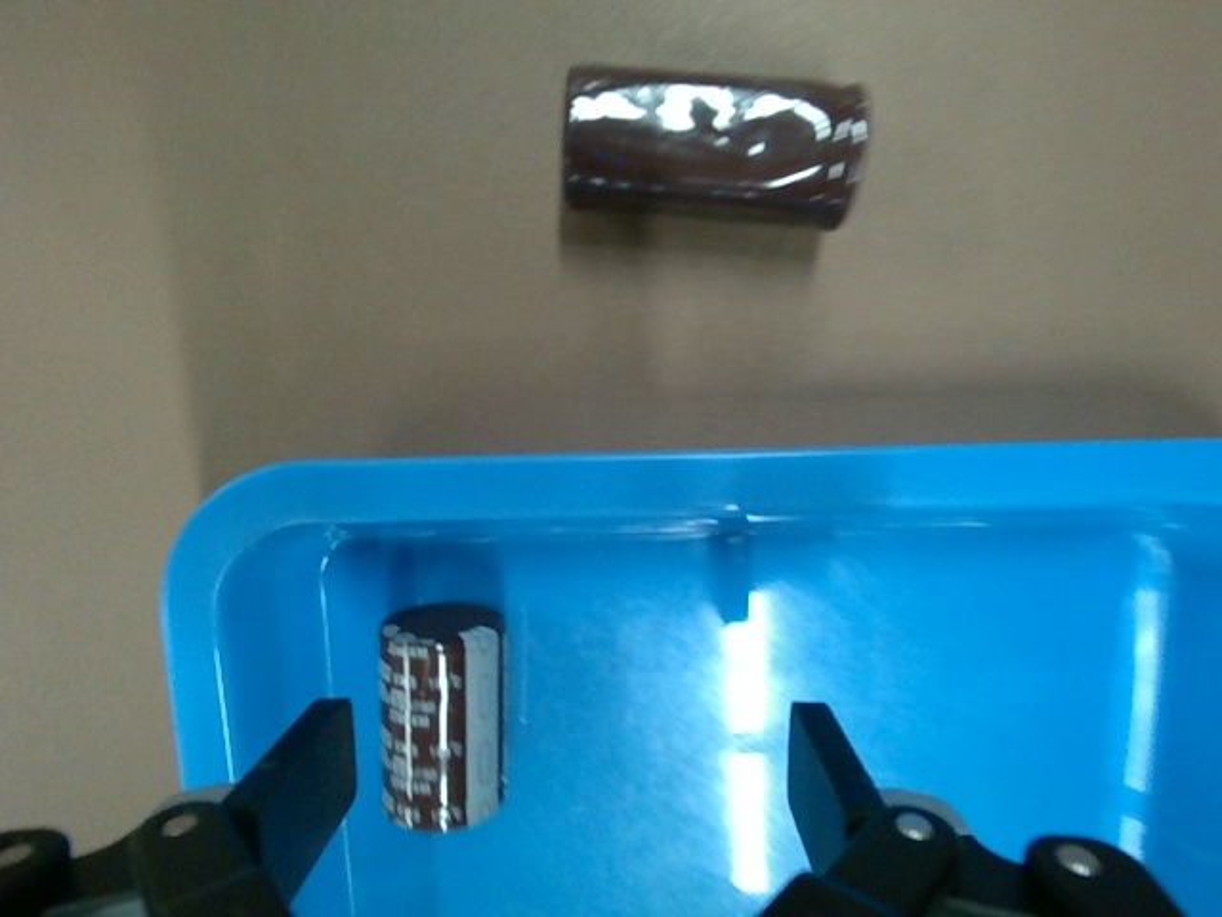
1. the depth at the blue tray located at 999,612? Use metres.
Its depth is about 0.188 m.
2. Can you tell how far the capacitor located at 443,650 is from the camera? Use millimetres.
That's 163 mm.
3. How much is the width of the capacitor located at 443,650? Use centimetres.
Looks like 2.8 cm.
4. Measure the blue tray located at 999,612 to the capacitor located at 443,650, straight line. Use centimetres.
Just about 13.9 cm.
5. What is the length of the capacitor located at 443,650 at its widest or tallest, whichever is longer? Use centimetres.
That's around 5.2 cm.
